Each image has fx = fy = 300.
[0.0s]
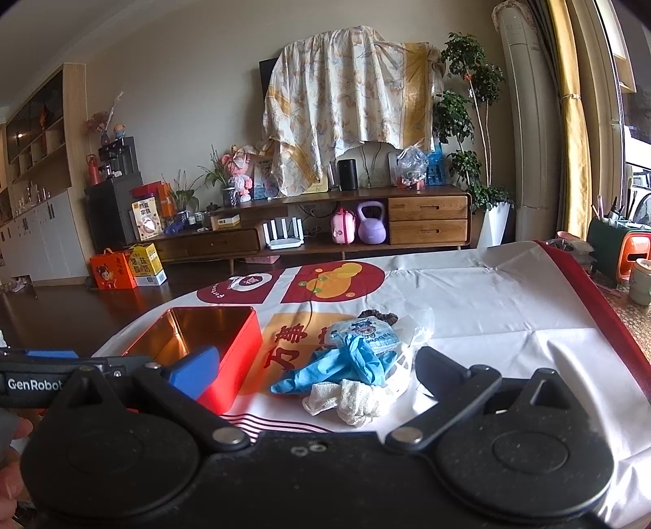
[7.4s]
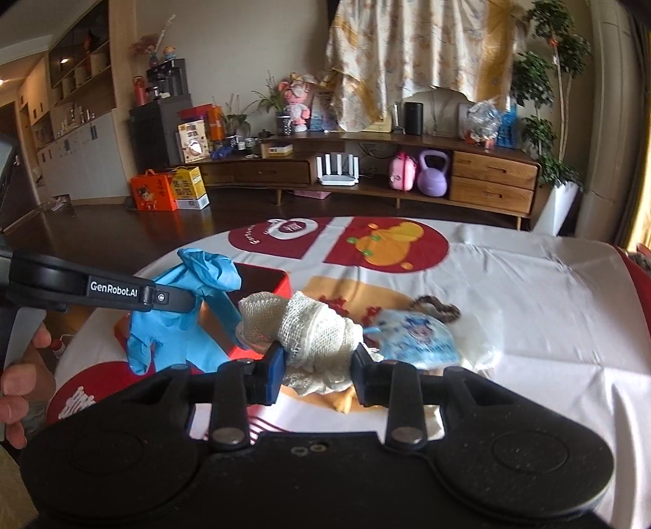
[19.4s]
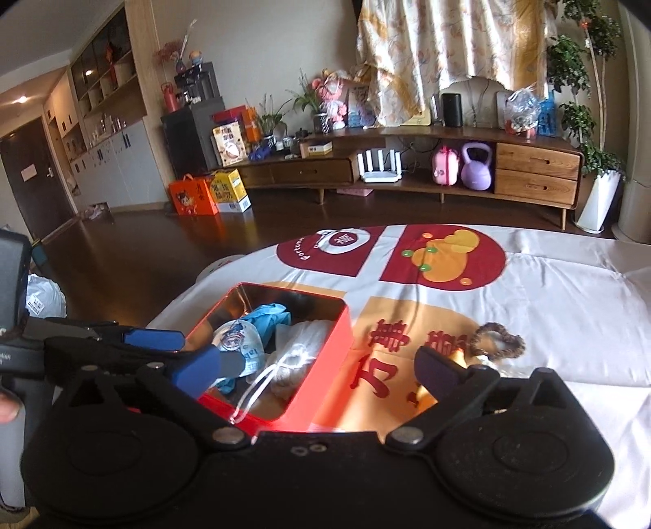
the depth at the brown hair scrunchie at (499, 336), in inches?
13.5 in
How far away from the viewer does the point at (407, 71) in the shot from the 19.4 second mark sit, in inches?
55.1 in
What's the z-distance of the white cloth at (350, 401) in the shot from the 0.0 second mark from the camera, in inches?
11.7 in
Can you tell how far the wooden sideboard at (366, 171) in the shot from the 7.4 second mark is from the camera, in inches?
76.1 in
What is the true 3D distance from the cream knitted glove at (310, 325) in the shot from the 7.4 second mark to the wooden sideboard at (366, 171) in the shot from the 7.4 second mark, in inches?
77.6 in
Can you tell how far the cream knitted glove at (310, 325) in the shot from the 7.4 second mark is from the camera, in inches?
5.2 in
